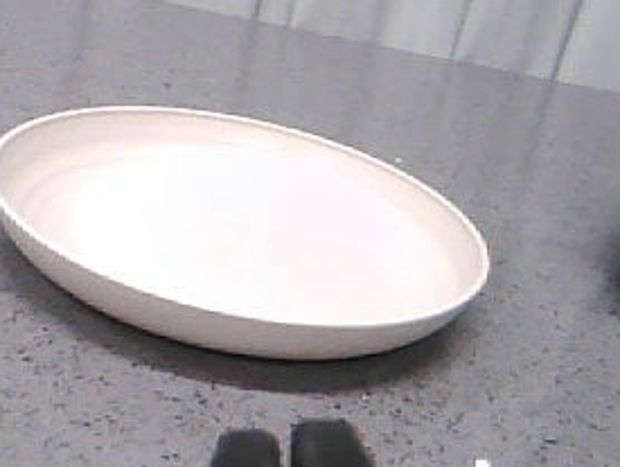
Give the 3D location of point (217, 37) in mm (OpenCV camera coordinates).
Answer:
(-66, -139, 783)

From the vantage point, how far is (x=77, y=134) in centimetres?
48.1

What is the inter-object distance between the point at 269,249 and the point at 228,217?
0.029m

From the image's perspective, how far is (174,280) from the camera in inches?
16.07

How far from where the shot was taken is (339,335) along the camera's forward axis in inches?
14.22

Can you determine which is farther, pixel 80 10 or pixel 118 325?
pixel 80 10

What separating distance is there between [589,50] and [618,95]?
43 millimetres

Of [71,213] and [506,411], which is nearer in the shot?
[506,411]

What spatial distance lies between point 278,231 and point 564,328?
0.125 metres

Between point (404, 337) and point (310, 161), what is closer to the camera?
point (404, 337)

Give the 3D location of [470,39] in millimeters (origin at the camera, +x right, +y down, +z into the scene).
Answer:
(126, -153, 879)

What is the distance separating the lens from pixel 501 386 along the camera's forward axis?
0.406 m

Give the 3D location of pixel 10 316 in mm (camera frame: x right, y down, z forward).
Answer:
(-101, 28, 374)

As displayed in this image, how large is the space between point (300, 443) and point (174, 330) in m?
0.251

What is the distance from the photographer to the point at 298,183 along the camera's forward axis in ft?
1.683

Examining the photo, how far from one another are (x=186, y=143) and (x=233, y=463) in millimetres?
415

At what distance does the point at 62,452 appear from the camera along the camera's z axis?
31.4 cm

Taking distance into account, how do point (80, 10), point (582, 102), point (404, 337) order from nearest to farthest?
point (404, 337)
point (80, 10)
point (582, 102)

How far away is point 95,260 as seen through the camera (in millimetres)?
409

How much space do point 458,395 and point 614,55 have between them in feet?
1.867

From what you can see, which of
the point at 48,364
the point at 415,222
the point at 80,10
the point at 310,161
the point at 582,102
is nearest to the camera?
the point at 48,364

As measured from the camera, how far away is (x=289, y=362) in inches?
15.14

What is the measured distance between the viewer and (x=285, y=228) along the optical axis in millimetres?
473
